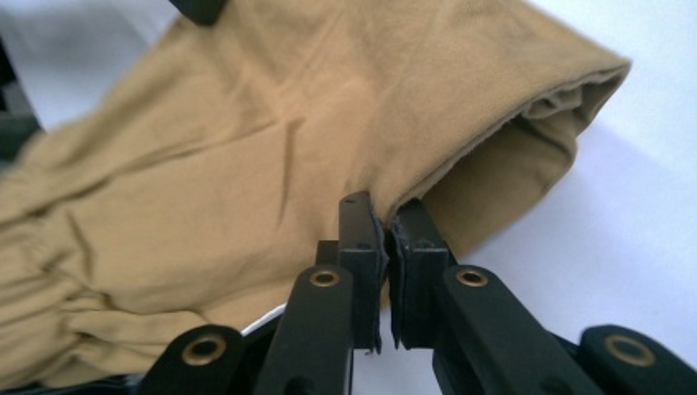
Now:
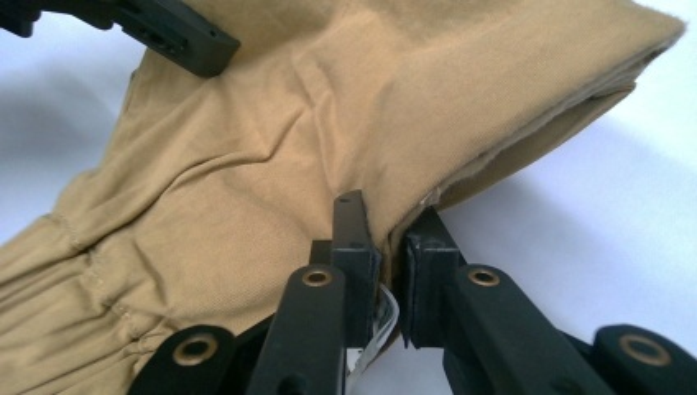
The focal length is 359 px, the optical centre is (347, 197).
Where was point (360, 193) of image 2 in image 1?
moved
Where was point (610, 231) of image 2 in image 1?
[654, 154]
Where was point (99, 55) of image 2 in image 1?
out of view
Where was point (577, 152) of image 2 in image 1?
[626, 85]
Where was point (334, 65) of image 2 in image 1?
out of view
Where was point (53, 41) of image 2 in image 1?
out of view
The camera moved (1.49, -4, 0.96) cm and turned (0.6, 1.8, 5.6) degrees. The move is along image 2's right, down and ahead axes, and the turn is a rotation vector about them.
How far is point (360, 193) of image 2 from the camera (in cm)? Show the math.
Same point in image 1: it moved, so can't triangulate
Estimated depth ~ 10.5 cm
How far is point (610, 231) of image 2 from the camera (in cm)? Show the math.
Same point in image 1: (654, 154)
Lens distortion: small
Without the rotation = (654, 154) rotated by (-0.6, -1.8, -5.6) degrees = (629, 130)
Parallax in y = 130 - 231 = -101 px
Pixels from centre = 130 - 197 = -67 px
Depth = (focal length * move down - pixels from centre * move ahead) / parallax = (359 * (-4) - (-67) * 0.96) / (-101) = (-1436 - (-64.32)) / (-101) = -1371.68 / (-101) = 13.6 cm
